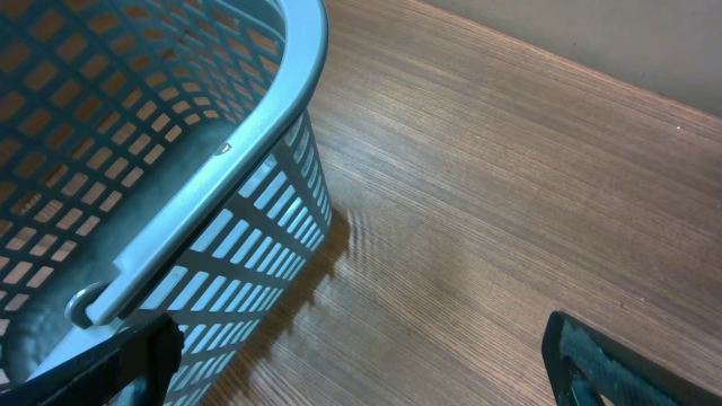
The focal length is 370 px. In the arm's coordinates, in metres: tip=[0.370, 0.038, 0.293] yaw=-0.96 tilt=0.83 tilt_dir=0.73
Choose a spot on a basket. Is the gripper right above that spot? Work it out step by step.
Basket: at (184, 193)
Going straight down, the gripper lands at: (398, 342)
Offset right in the picture ≈ -0.074 m
Offset up in the picture ≈ 0.053 m
Picture right, in the arm's axes = (cos(yaw), sin(yaw)) = (cos(-0.96), sin(-0.96)) = (0.574, -0.819)
Picture up, in the arm's axes = (-sin(yaw), cos(yaw)) = (0.819, 0.574)
Move = offset right · picture right + offset up · picture up = -0.074 · (0.574, -0.819) + 0.053 · (0.819, 0.574) = (0.001, 0.091) m
Target = tip + move = (0.370, 0.038) + (0.001, 0.091) = (0.371, 0.129) m
Distance to move = √(0.001² + 0.091²) = 0.091 m
Lined up (within 0.02 m)? 0.091 ≥ 0.02, so no
